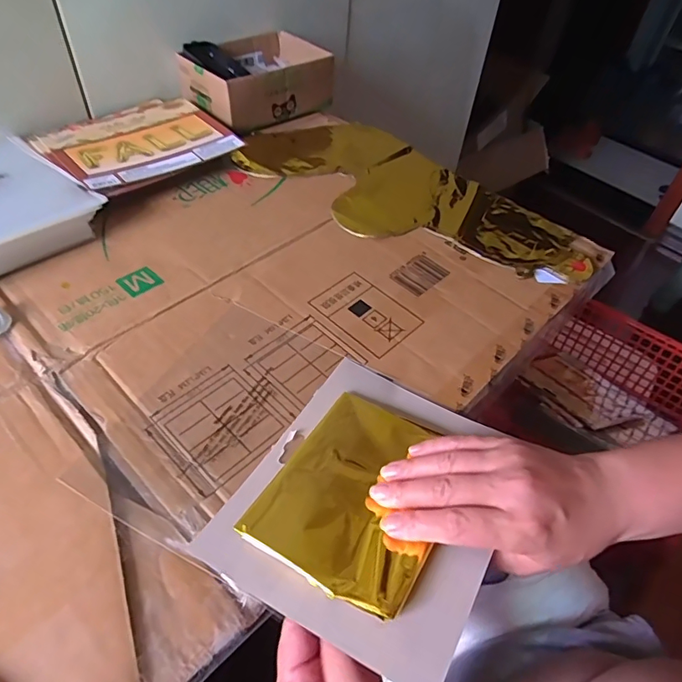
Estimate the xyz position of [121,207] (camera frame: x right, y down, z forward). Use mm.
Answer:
(-243, -148, 553)

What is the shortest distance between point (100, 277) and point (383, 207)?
0.319 m

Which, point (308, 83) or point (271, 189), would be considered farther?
point (308, 83)

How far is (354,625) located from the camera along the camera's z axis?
27.1 cm

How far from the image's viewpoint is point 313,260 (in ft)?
1.666

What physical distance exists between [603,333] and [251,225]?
2.464ft

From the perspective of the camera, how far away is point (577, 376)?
3.065ft

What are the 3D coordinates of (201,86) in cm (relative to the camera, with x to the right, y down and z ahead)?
(-18.8, -34.3, 67.1)

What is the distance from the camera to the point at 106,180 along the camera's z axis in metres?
0.534

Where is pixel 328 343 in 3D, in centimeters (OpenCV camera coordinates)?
(-1.1, 0.2, 43.9)

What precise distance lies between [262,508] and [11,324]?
283mm

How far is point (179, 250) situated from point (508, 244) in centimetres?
35.2

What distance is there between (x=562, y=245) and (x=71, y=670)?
1.876ft

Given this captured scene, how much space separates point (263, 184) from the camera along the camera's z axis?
0.599 m

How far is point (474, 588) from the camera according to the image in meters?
0.277

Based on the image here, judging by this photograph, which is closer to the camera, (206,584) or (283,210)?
(206,584)

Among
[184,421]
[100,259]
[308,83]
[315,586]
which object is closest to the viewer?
[315,586]

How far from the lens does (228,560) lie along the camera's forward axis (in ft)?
0.991

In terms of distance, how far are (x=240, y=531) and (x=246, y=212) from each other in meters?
0.366

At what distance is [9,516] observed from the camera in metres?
0.318

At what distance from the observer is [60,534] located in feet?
1.028

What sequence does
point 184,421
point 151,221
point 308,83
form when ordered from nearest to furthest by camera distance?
point 184,421 < point 151,221 < point 308,83

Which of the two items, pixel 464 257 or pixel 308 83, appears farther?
pixel 308 83
